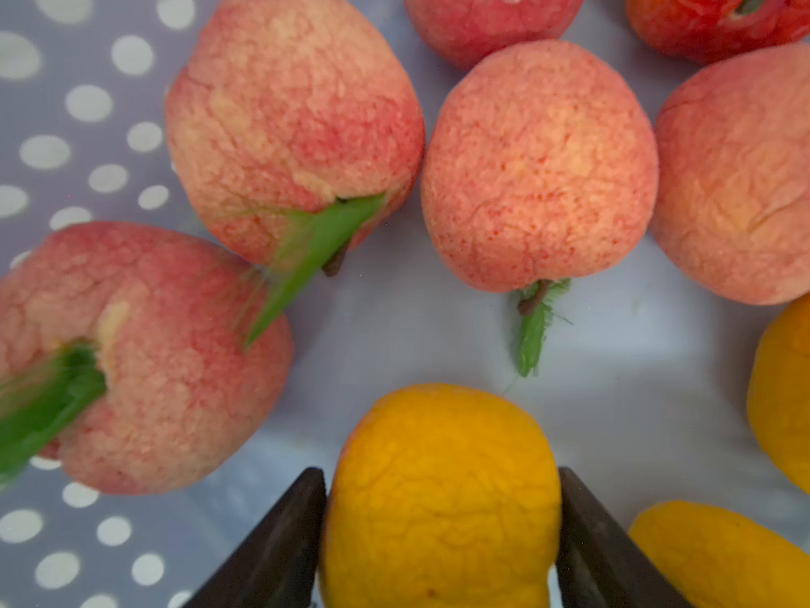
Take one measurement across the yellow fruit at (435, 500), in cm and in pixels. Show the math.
Actual span ≈ 5.0 cm
Edge pixels: (329, 500), (560, 500)
Span in the image = 560 - 329 = 231 px
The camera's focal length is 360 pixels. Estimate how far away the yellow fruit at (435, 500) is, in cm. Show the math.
Depth = focal length * actual span / span in the image = 360 * 5.0 / 231 = 7.8 cm
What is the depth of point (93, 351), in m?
0.073
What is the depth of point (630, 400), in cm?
12.3
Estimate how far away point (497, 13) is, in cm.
9.4
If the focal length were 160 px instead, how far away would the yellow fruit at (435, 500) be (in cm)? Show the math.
Depth = focal length * actual span / span in the image = 160 * 5.0 / 231 = 3.5 cm
